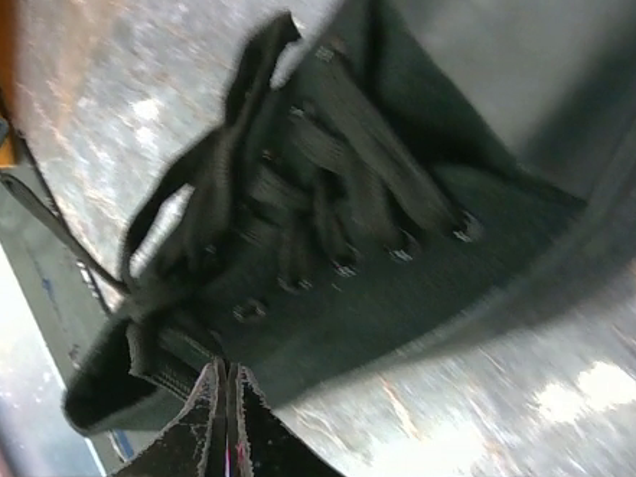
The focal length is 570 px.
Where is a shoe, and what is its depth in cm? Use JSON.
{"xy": [478, 141], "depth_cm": 10.5}
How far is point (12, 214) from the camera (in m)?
0.439
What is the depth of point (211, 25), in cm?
21.8
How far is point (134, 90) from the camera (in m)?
0.270
